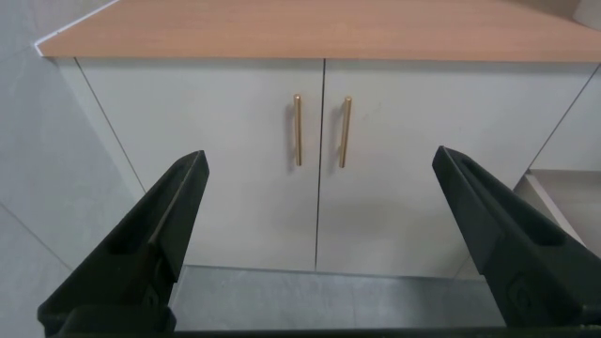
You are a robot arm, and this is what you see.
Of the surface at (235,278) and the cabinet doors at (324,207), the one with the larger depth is the surface at (235,278).
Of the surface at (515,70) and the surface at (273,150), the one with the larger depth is the surface at (273,150).
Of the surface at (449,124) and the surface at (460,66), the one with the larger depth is the surface at (449,124).
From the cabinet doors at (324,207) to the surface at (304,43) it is thirty-eight centimetres.
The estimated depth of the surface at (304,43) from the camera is forty-six centimetres.
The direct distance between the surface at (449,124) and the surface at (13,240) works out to seventy-two centimetres.
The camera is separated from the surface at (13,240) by forty-five centimetres.
